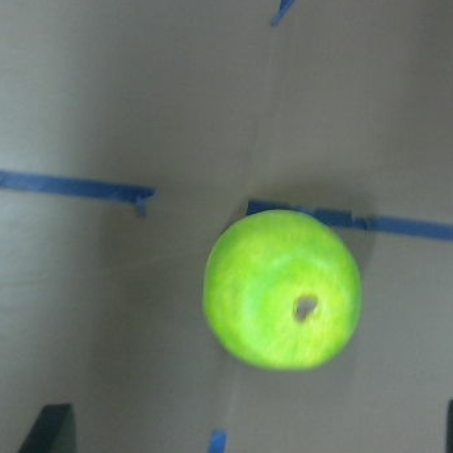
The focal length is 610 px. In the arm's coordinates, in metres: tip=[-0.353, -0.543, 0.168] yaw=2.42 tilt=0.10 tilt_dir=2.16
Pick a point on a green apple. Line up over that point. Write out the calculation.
Green apple: pixel (280, 280)
Where the gripper would land: (209, 276)
Gap right in the picture ≈ 0.030 m
Gap up in the picture ≈ 0.002 m
Picture right, in the arm's axes = (cos(yaw), sin(yaw)) = (cos(2.42), sin(2.42)) = (-0.751, 0.661)
Picture up, in the arm's axes = (-sin(yaw), cos(yaw)) = (-0.661, -0.751)
Move = gap right · picture right + gap up · picture up = 0.030 · (-0.751, 0.661) + 0.002 · (-0.661, -0.751) = (-0.024, 0.018) m
Target = tip + move = (-0.353, -0.543) + (-0.024, 0.018) = (-0.377, -0.525) m
Length of the move = √((-0.024)² + 0.018²) = 0.030 m
Lined up before the move (within 0.02 m)? 0.030 ≥ 0.02, so no
